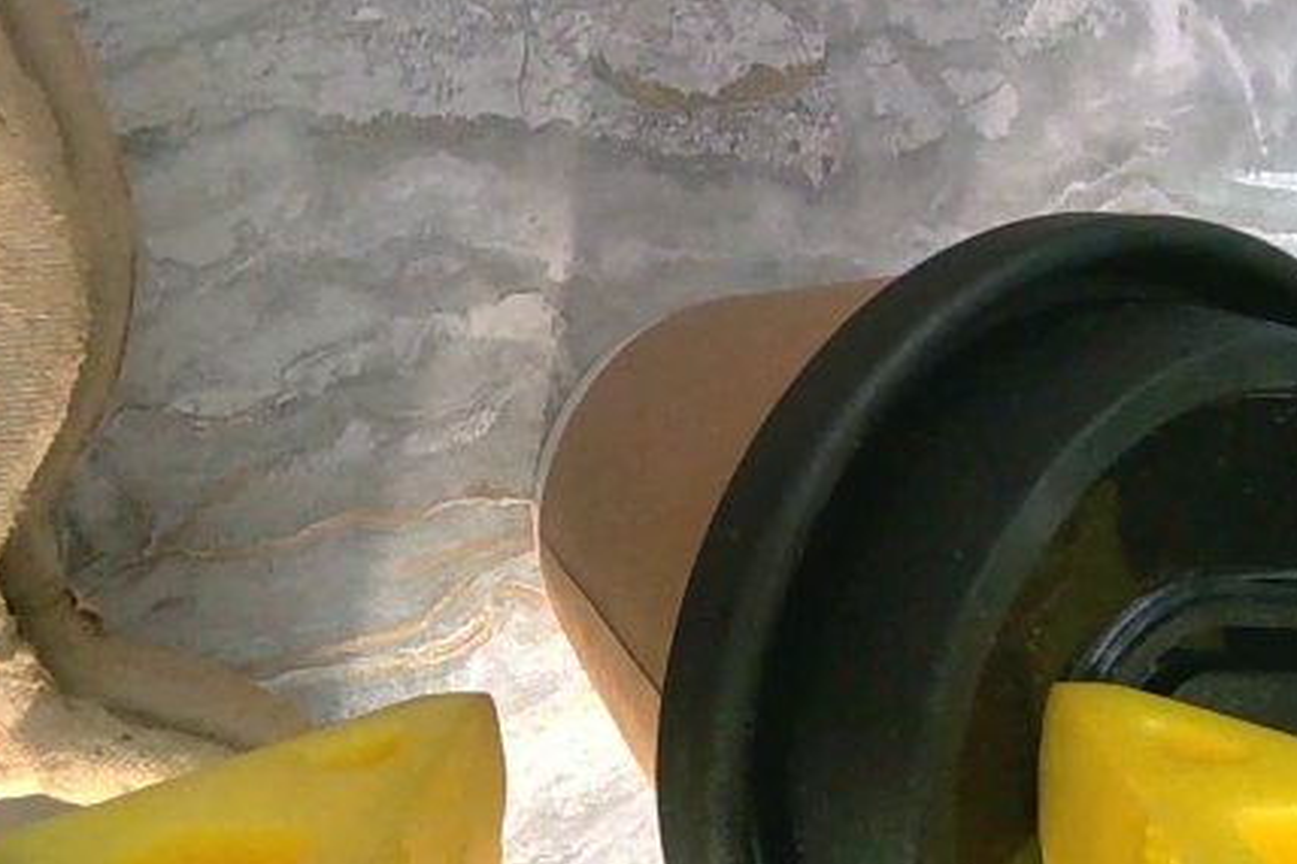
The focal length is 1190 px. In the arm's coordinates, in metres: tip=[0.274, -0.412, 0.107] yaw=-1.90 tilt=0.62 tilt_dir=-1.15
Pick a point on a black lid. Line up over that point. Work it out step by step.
Black lid: pixel (1107, 450)
Where the gripper would land: (764, 755)
Offset right in the picture ≈ 0.021 m
Offset up in the picture ≈ 0.024 m
Picture right, in the arm's axes = (cos(yaw), sin(yaw)) = (cos(-1.90), sin(-1.90)) = (-0.323, -0.946)
Picture up, in the arm's axes = (-sin(yaw), cos(yaw)) = (0.946, -0.323)
Move = offset right · picture right + offset up · picture up = 0.021 · (-0.323, -0.946) + 0.024 · (0.946, -0.323) = (0.016, -0.028) m
Goal = tip + move = (0.274, -0.412) + (0.016, -0.028) = (0.290, -0.440) m
Distance to move = √(0.016² + (-0.028)²) = 0.032 m
Lined up before the move (within 0.02 m)? 0.032 ≥ 0.02, so no
